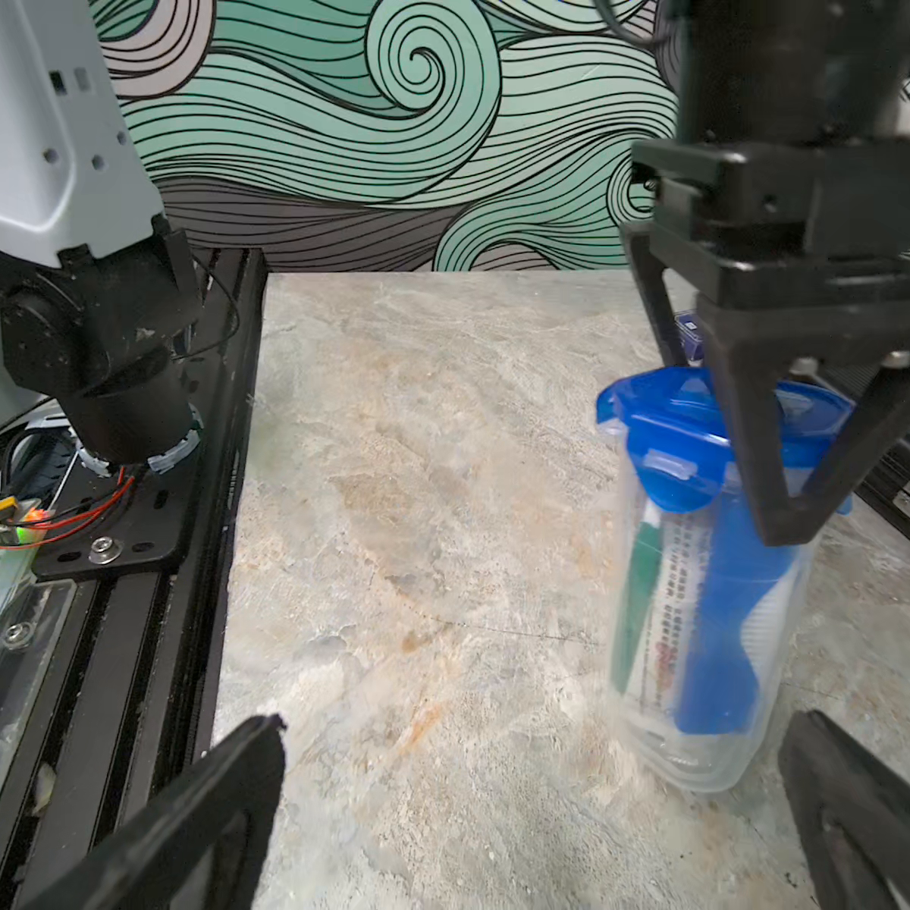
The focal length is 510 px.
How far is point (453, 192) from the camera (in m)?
0.614
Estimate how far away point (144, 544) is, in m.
0.305
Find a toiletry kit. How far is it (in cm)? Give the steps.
Position in the image: (673, 622)
Edge pixels: (623, 582), (808, 573)
Size in pixels = √((808 - 623)² + (582 - 573)²) = 185 px
True size ≈ 6.1 cm
Distance from the camera = focal length · true size / size in pixels = 510 · 6.1 / 185 = 16.8 cm
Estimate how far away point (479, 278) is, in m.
0.624
